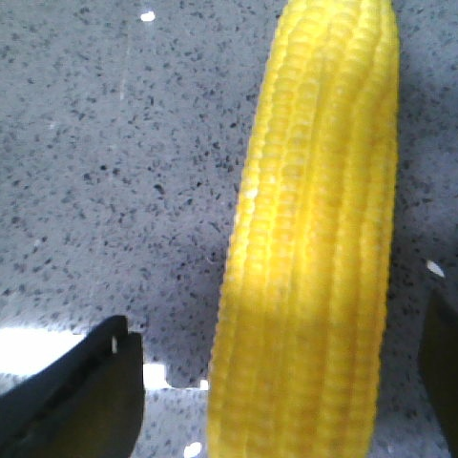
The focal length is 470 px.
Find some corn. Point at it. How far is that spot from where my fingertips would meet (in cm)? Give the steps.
Where the fingertips would meet: pixel (281, 346), depth ~ 11.7 cm
Corn: pixel (295, 364), depth ~ 12.8 cm
Ahead = object depth - fingertip depth = 12.8 - 11.7 = 1.1 cm
Right of the fingertips ~ 0.4 cm
Down from the fingertips ~ 0.8 cm
Straight-line distance = sqrt(ahead**2 + right**2 + down**2) = sqrt(1.1**2 + 0.4**2 + 0.8**2) = 1.4 cm
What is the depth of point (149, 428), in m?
0.17
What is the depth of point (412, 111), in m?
0.18
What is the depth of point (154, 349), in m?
0.17
